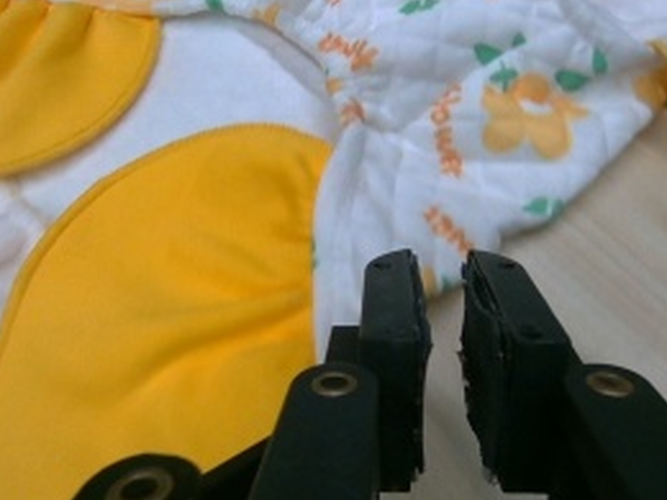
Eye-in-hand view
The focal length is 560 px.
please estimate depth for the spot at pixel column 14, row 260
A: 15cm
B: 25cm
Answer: A: 15cm
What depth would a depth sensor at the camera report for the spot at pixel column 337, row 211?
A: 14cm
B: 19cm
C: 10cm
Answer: A: 14cm
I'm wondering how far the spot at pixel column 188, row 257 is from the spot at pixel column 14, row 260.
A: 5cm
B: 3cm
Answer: A: 5cm
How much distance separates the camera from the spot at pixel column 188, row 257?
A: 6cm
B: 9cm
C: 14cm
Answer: C: 14cm
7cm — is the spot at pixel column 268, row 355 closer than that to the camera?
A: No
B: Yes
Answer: A: No
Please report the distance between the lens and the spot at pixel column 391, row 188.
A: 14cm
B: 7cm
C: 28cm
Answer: A: 14cm
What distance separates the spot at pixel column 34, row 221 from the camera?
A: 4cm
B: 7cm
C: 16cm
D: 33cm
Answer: C: 16cm
